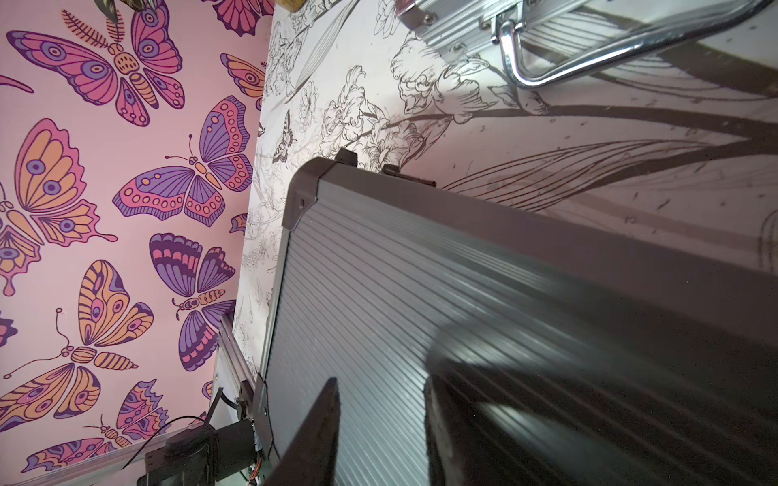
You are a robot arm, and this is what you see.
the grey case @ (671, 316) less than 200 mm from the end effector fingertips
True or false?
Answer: true
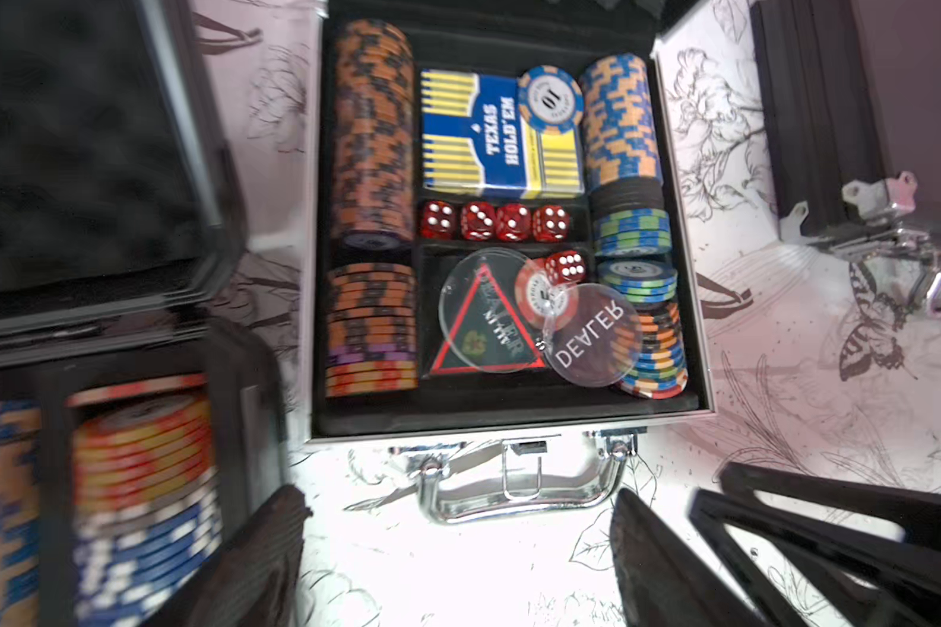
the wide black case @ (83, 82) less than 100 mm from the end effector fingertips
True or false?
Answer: false
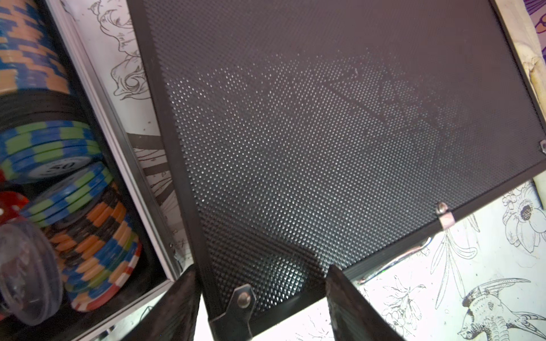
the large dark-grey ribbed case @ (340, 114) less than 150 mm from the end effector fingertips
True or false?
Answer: true
